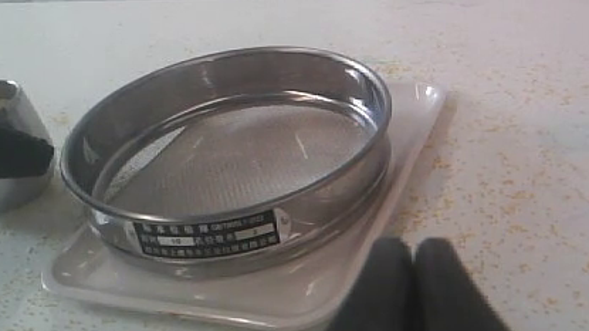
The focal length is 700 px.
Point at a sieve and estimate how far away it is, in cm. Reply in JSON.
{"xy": [247, 154], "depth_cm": 50.0}
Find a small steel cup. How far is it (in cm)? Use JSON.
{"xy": [0, 100], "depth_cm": 48.2}
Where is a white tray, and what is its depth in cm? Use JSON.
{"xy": [291, 296], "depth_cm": 37.8}
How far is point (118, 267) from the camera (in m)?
0.41
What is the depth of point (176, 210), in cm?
45.2
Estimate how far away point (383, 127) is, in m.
0.43
